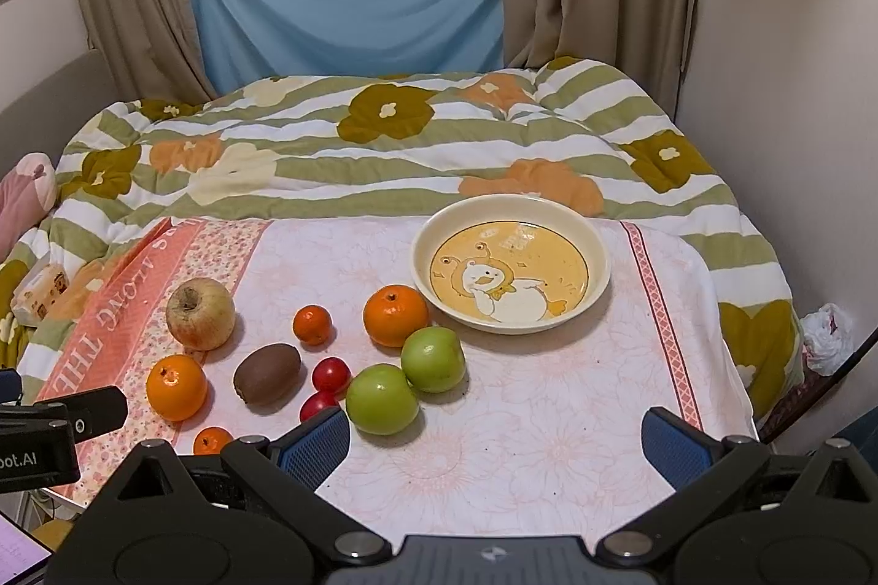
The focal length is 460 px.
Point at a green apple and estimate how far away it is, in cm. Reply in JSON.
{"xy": [380, 400], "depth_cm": 32.7}
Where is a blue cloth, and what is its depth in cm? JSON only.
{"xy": [367, 1], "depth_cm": 130.4}
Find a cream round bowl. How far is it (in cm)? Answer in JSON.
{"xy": [486, 209], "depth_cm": 51.8}
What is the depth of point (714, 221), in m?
0.771
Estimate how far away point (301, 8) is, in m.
1.276
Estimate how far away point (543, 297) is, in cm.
44.8
